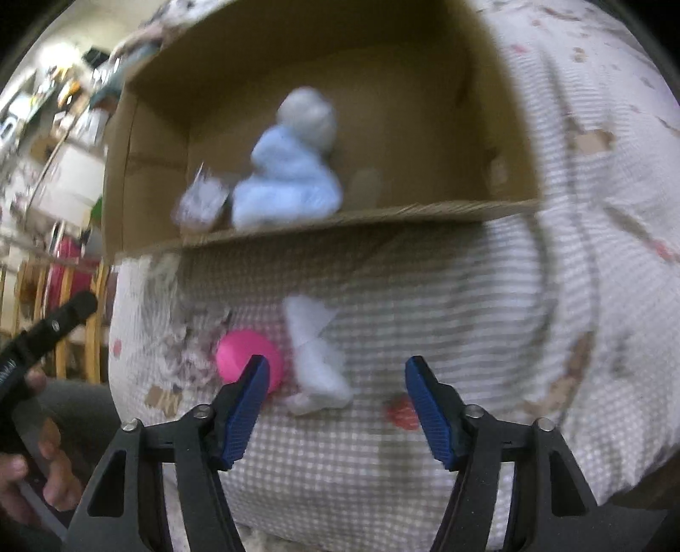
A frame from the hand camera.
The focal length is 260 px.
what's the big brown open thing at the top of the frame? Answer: a cardboard box
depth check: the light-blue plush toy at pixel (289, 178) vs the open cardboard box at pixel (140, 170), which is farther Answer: The open cardboard box is deeper.
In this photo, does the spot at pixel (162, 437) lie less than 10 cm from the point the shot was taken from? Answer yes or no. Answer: yes
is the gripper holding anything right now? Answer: no, nothing between the fingers
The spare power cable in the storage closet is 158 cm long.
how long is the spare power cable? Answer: The spare power cable is 158 cm long.
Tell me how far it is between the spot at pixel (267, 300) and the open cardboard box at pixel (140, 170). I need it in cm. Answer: Looks like 18.4 cm.
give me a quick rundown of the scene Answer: A gripper with two blue-padded fingers is over a table covered in a wrinkled checked cloth. An open cardboard box holds a soft light-blue item and a small clear-wrapped item, and a bright pink round object and a crumpled white item lie on the cloth in front of it. The background on the left is cluttered, and part of a person's hand shows at the left edge.
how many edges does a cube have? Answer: A cube has 12 edges.
